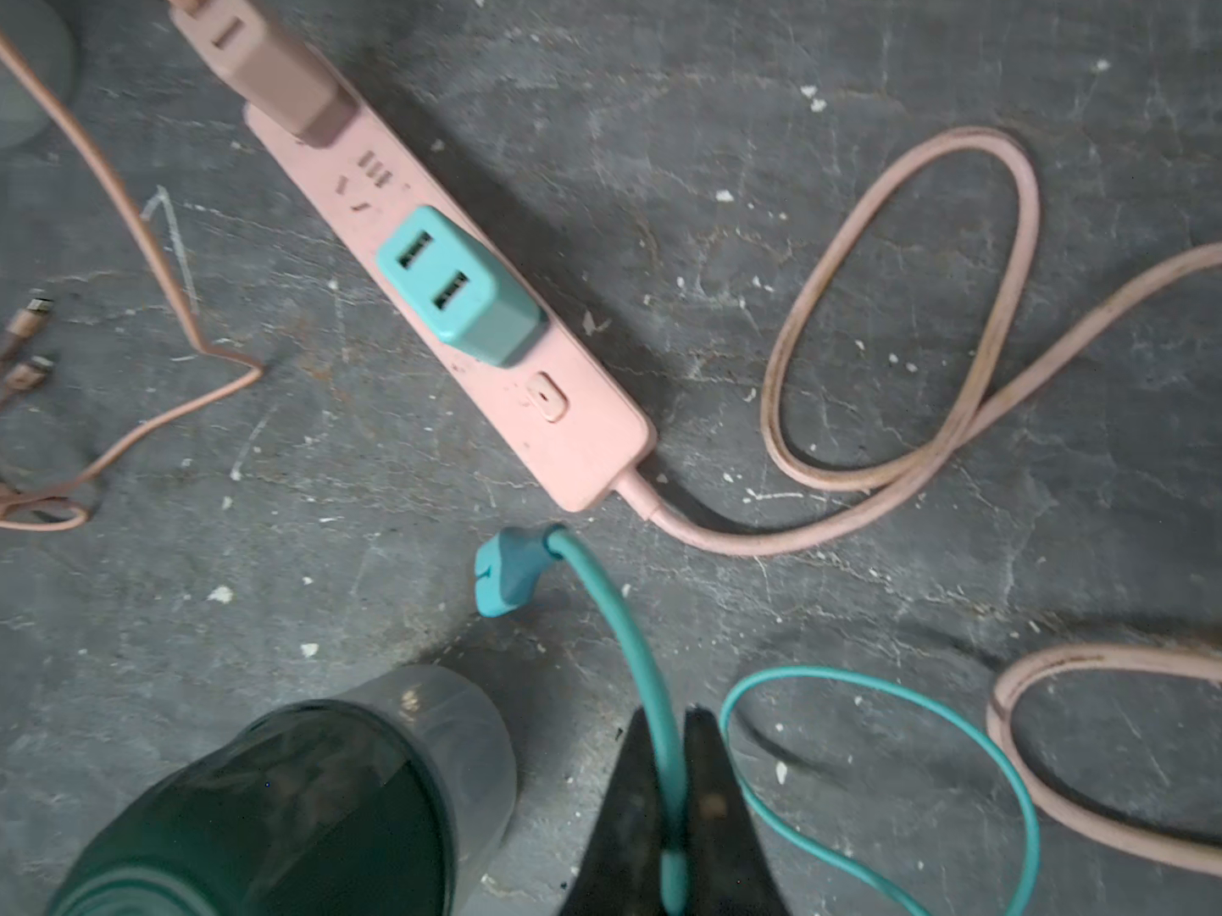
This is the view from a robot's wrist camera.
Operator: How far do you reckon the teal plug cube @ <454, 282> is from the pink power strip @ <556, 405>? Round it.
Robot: 5 centimeters.
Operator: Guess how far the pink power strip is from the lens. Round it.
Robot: 21 centimeters.
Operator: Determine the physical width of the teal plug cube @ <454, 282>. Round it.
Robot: 3 centimeters.
